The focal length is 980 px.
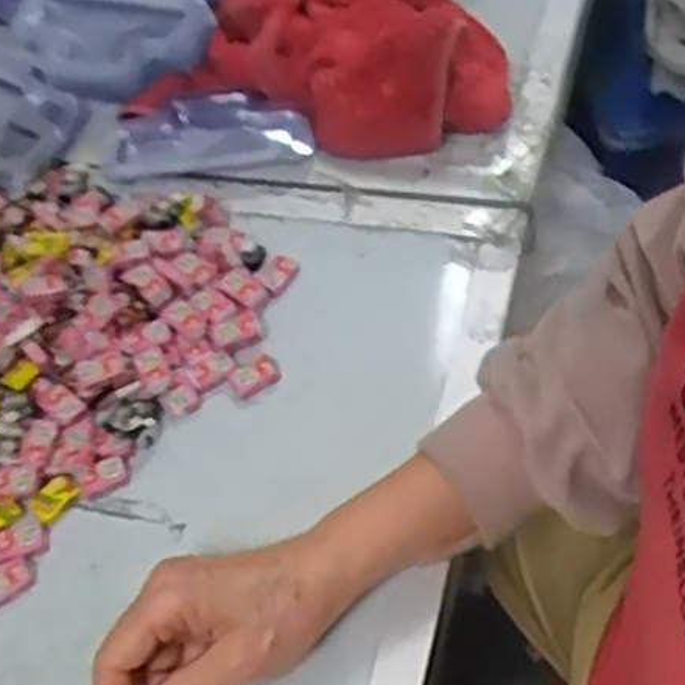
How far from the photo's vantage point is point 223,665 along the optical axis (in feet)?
1.410

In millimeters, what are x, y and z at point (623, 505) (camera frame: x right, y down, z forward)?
(132, 76, 451)

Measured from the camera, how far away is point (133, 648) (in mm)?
431

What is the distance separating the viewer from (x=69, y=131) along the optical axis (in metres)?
0.688

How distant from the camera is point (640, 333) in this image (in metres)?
0.433

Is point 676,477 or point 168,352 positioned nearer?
point 676,477

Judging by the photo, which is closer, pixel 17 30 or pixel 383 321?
pixel 383 321

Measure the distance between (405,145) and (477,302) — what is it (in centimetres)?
12.8

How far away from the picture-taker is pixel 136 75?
681mm

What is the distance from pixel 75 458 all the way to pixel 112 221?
162mm

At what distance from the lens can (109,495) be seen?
540 mm

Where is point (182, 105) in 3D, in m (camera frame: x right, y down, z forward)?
(-0.111, -0.165, 0.689)

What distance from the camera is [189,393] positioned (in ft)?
1.838

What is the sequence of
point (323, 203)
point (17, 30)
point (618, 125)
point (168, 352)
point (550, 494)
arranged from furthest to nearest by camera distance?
point (618, 125)
point (17, 30)
point (323, 203)
point (168, 352)
point (550, 494)

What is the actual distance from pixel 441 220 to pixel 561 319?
164mm

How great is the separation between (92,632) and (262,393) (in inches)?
6.07

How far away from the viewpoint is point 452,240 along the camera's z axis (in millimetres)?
600

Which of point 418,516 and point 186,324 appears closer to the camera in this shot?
point 418,516

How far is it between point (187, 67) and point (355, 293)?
218 millimetres

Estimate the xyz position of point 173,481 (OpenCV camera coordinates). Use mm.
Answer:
(-92, 76, 539)

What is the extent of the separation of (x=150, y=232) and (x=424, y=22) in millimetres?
214

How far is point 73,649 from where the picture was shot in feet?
1.614

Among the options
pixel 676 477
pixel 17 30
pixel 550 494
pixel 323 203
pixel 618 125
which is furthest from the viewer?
pixel 618 125
